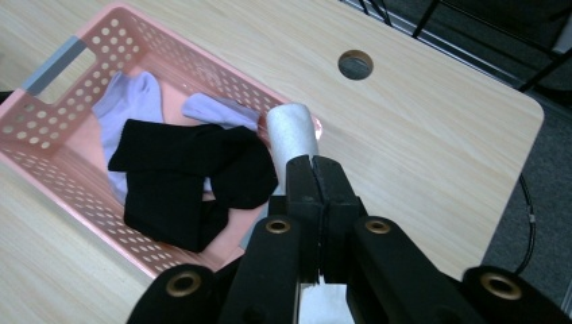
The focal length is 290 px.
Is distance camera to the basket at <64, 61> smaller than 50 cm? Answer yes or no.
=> yes
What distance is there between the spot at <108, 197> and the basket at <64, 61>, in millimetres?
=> 161 mm
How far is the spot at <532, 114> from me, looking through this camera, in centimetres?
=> 38.6 cm
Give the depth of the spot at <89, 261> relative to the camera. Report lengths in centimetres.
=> 33.7 cm
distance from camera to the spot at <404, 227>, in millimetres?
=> 347 mm
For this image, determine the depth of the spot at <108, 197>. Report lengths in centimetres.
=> 35.3 cm
